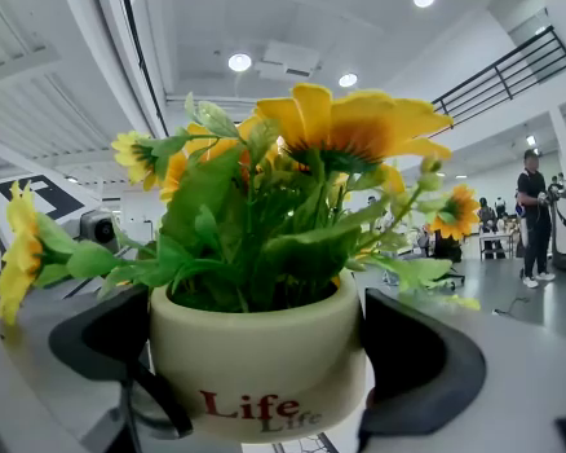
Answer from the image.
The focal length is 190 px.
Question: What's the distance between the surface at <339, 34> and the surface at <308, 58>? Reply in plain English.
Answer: The actual distance between the surface at <339, 34> and the surface at <308, 58> is close to 1.0 meters.

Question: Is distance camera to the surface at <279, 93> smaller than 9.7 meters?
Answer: Yes.

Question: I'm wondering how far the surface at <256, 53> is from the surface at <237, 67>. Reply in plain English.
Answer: The Euclidean distance from the surface at <237, 67> to the surface at <256, 53> measures 0.6 meters.

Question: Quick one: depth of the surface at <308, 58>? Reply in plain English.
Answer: Seen from the camera, the surface at <308, 58> lies at a depth of 3.6 meters.

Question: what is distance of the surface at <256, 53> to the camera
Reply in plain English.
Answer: The depth of the surface at <256, 53> is 3.5 meters.

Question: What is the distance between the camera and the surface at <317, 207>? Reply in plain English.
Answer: The camera depth at the surface at <317, 207> is 0.1 meters.

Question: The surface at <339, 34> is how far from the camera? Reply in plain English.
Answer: The camera sees the surface at <339, 34> at a depth of 3.2 meters.

